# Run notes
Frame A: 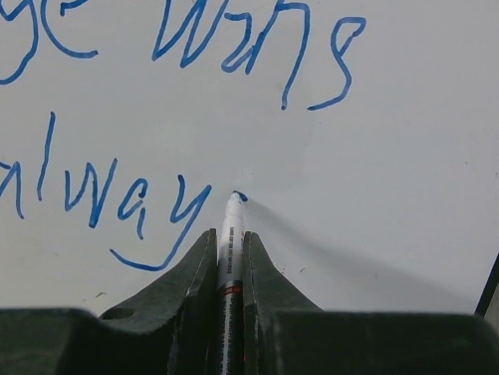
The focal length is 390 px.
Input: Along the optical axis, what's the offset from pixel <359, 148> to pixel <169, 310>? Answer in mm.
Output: About -115 millimetres
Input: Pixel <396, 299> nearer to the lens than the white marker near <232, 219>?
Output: No
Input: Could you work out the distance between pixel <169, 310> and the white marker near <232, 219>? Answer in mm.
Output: About 93 millimetres
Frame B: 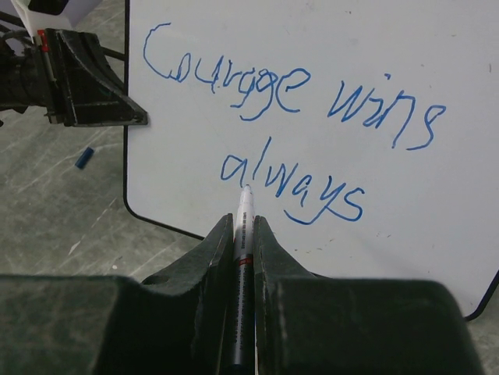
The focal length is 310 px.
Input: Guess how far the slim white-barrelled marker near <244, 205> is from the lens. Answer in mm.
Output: About 170 millimetres
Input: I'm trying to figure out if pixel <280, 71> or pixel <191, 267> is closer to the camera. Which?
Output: Pixel <191, 267>
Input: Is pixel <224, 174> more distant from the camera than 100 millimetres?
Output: Yes
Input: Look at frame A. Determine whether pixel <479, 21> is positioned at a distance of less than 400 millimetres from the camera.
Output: Yes
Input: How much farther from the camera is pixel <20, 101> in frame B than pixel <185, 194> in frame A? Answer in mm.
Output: 143 millimetres
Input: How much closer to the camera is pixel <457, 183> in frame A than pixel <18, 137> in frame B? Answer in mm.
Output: 431 millimetres
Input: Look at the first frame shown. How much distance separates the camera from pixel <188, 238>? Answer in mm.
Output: About 215 millimetres
